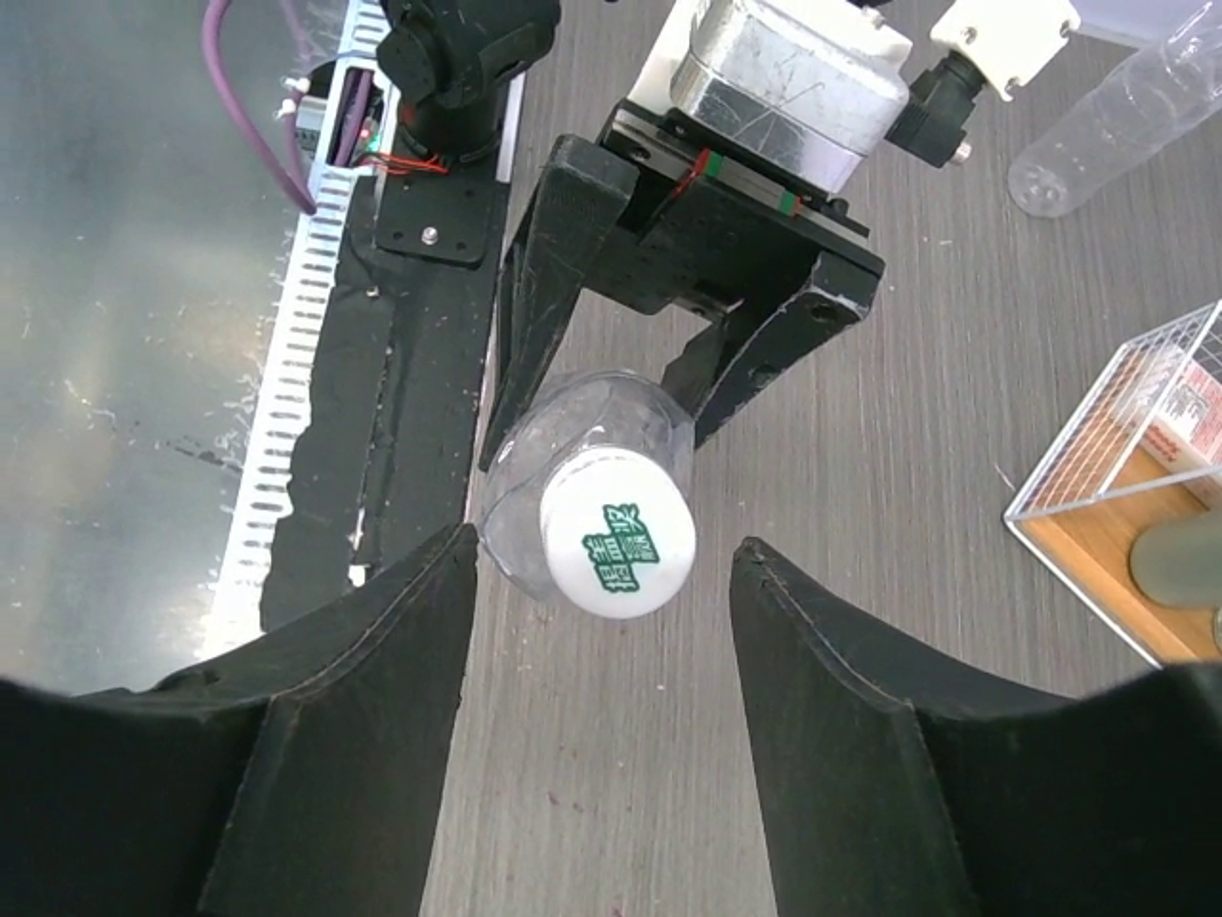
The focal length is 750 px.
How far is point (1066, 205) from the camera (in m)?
0.577
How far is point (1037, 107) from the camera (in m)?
0.628
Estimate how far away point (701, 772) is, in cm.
43.9
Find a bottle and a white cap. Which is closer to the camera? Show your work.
Bottle: pixel (1165, 90), depth ≈ 47.0 cm
White cap: pixel (617, 526), depth ≈ 14.1 cm
Compare the depths: 14.1 < 47.0
Answer: white cap
